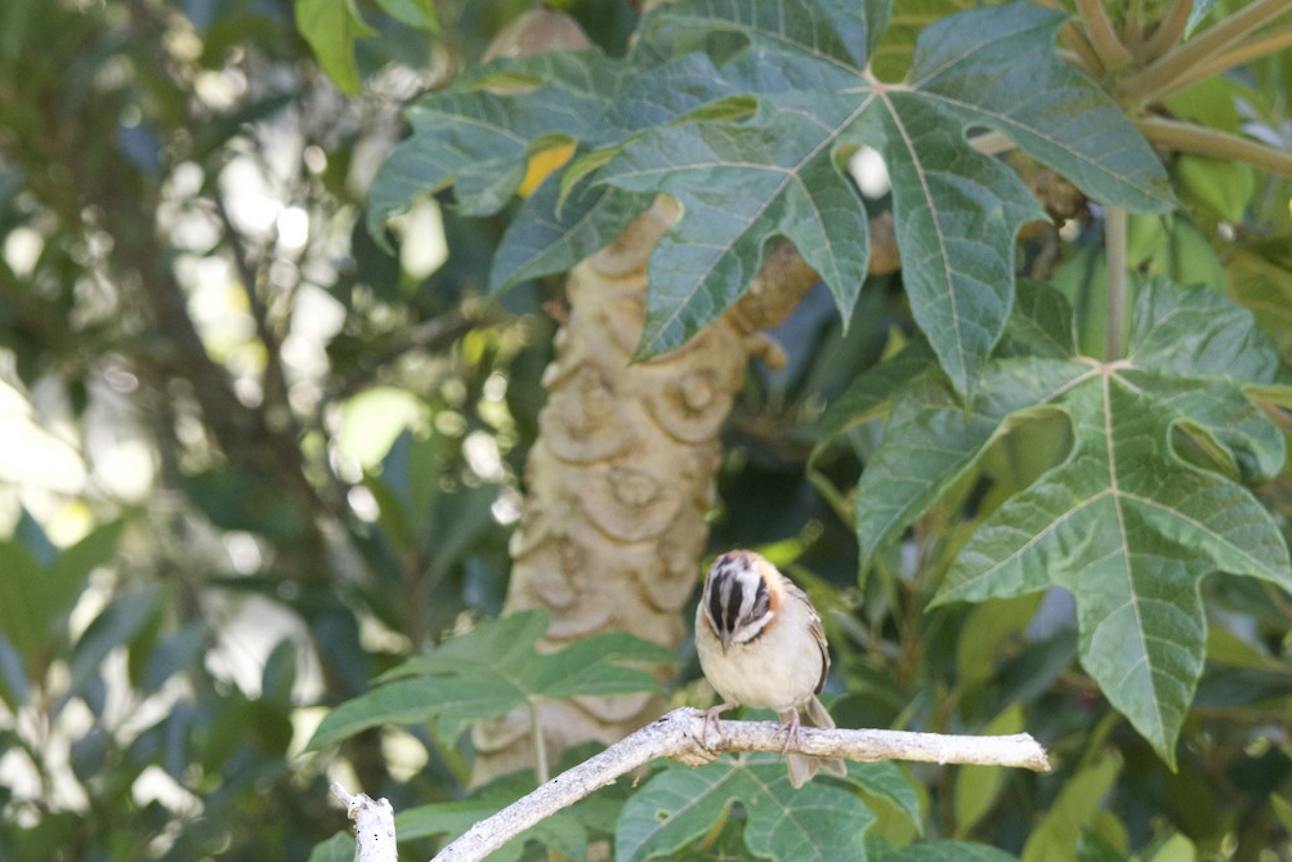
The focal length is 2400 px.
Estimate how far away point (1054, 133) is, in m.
1.191
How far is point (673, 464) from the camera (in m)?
1.385
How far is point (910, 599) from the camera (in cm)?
164.0
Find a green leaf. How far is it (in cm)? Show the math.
Position in the image: (1141, 498)
Edges: (1099, 683), (1192, 289)
Span in the image = sqrt((1192 - 1099)^2 + (683 - 289)^2) = 405 px
Physical span: about 19.5 cm
Distance = focal length * physical span / span in the image = 2400 * 19.5 / 405 = 115.6 cm
